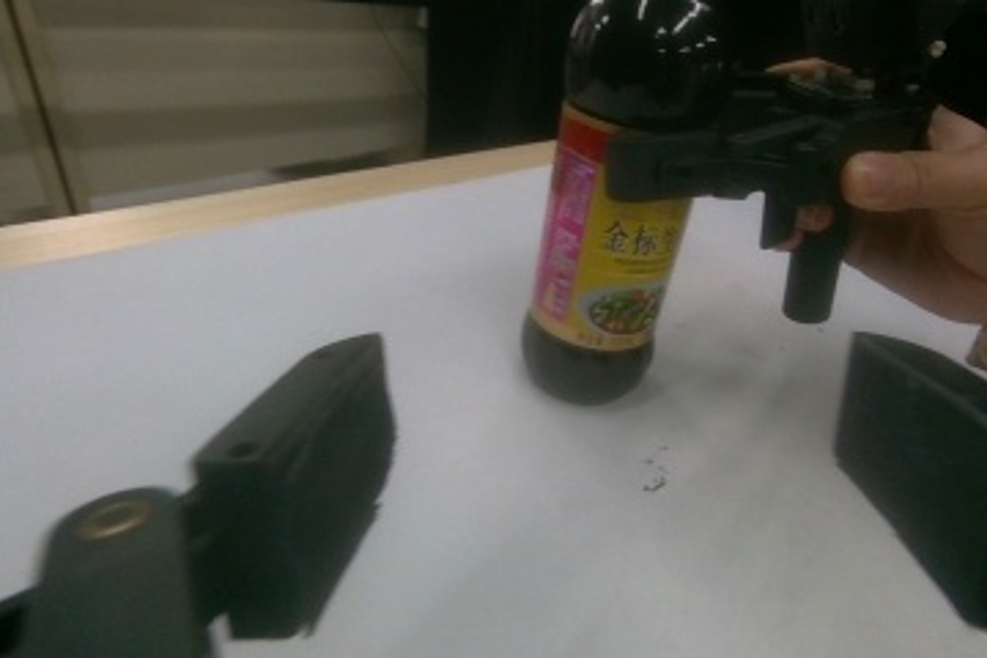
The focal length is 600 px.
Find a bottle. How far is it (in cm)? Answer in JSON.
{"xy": [642, 56], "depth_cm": 20.2}
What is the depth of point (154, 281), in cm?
31.3
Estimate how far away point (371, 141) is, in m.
1.77
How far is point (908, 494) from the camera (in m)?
0.08
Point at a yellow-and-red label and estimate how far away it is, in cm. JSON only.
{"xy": [610, 239], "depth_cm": 23.6}
